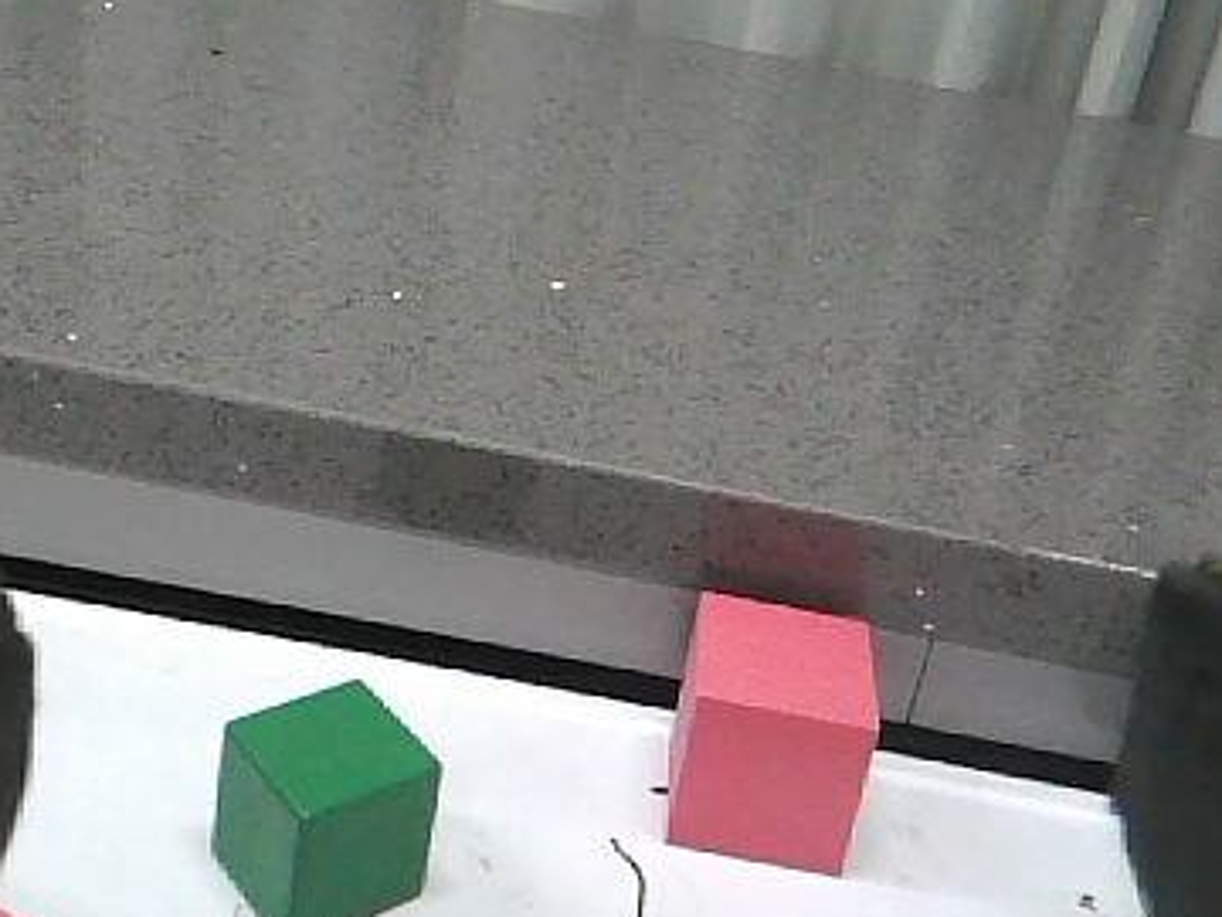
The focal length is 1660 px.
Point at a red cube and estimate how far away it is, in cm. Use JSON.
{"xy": [775, 725], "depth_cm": 52.8}
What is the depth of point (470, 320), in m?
0.677
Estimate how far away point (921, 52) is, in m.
1.184
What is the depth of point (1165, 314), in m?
0.818
